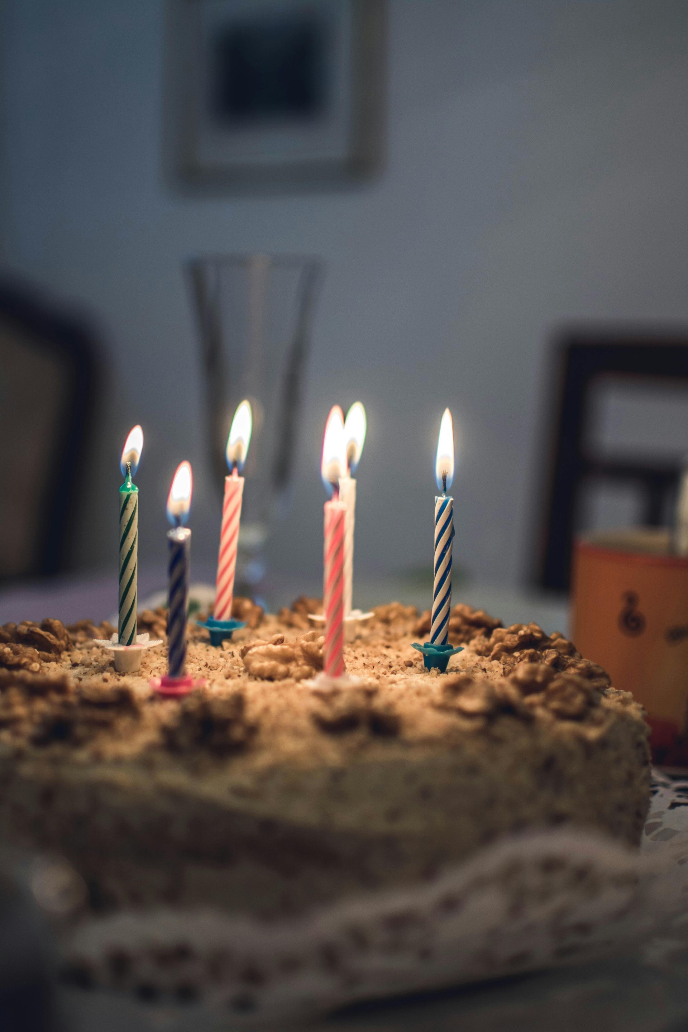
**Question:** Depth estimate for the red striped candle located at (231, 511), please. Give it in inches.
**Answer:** 15.7 inches

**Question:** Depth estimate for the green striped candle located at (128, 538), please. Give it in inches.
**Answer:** 15.0 inches

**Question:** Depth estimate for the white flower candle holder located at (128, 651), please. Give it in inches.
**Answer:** 15.1 inches

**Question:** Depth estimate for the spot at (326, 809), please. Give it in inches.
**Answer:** 12.2 inches

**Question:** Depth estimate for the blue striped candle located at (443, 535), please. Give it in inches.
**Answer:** 15.1 inches

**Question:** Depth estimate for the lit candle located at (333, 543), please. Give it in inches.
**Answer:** 13.9 inches

